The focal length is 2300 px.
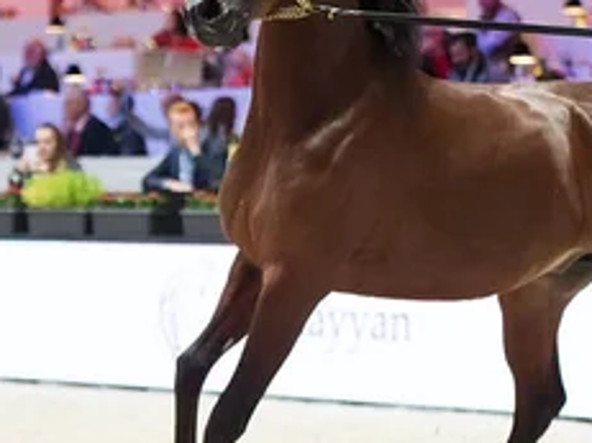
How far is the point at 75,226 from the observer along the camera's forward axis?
1434cm

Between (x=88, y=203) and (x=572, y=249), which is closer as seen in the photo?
(x=572, y=249)

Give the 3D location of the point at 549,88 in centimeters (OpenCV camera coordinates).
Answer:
(93, -49, 840)

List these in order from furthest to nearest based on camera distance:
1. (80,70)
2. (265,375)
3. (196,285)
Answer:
1. (80,70)
2. (196,285)
3. (265,375)

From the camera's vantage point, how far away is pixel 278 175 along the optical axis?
24.4ft

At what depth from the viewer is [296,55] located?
7537 millimetres

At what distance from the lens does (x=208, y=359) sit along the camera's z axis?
7454 millimetres

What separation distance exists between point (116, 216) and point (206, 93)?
3.24 meters

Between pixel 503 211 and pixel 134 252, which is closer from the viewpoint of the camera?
pixel 503 211

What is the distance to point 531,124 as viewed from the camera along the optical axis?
26.2 ft

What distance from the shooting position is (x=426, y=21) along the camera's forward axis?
7521 mm

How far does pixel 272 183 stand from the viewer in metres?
7.42

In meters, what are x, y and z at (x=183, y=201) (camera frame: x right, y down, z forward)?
(-0.69, -0.12, 14.00)

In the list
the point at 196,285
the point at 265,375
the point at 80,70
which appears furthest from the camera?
the point at 80,70

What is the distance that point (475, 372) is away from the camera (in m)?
12.5

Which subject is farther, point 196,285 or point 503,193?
point 196,285

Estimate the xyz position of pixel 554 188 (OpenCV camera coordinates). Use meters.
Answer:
(0.89, -0.11, 7.93)

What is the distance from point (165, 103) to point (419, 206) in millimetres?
8799

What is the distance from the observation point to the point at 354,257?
7.53m

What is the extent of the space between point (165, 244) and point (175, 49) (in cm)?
510

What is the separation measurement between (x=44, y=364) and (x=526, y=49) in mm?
4062

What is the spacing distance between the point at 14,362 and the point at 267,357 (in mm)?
7340

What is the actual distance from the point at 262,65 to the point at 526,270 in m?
1.17
